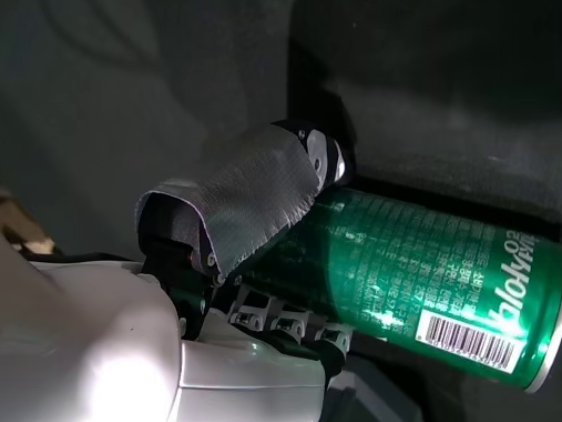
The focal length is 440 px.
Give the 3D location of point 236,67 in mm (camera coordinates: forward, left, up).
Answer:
(166, 17, 55)

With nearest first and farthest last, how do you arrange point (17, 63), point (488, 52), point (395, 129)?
point (488, 52), point (395, 129), point (17, 63)

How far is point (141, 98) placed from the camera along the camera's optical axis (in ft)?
0.664

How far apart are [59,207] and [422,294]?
26.8cm

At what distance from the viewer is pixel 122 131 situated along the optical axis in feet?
0.734

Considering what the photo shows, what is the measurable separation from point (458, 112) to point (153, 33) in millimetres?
121

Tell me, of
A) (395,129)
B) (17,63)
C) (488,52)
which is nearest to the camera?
(488,52)

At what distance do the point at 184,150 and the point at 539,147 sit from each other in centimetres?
14.9

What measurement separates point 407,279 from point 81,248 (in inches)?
10.91

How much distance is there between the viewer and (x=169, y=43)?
0.571 ft

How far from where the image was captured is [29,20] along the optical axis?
0.203 meters

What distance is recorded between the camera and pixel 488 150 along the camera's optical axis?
14.3 centimetres

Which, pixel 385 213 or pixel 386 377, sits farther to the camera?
pixel 386 377

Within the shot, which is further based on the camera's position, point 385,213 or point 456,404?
point 456,404

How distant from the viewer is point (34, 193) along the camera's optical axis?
12.41 inches

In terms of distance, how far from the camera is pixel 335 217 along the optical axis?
6.22 inches

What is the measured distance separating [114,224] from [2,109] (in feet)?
0.320

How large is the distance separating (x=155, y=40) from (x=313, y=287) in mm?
117

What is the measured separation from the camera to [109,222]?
292mm

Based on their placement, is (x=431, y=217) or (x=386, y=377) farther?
(x=386, y=377)

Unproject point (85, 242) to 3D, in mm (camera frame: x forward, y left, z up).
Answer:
(329, 149, -24)

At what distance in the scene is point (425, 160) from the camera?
156mm

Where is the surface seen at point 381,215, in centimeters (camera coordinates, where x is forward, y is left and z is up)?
(15.6, -3.6, -0.2)
